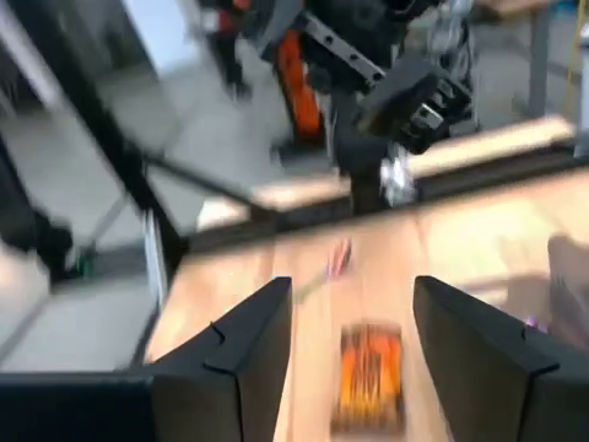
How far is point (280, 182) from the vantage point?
2.724 metres

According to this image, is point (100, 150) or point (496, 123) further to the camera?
point (496, 123)

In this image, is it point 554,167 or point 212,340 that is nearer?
point 212,340

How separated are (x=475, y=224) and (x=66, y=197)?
385.2cm

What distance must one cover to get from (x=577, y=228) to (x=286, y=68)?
7.443 ft

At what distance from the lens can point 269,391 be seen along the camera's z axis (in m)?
0.078

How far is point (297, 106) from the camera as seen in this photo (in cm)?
267.7

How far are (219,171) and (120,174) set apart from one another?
2572mm

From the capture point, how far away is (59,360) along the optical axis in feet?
6.483

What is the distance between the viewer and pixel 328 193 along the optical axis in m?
0.759

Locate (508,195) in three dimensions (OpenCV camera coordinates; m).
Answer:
(0.337, -0.040, 0.605)

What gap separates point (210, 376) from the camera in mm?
56

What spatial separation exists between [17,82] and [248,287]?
18.864 ft

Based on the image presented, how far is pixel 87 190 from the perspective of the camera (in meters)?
3.634

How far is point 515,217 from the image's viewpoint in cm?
56.3

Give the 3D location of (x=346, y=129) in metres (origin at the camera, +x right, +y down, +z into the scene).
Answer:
(0.079, -0.137, 0.592)

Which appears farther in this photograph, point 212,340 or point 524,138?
point 524,138

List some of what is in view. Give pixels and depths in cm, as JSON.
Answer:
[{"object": "brown-orange packet", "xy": [371, 370], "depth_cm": 42.1}]
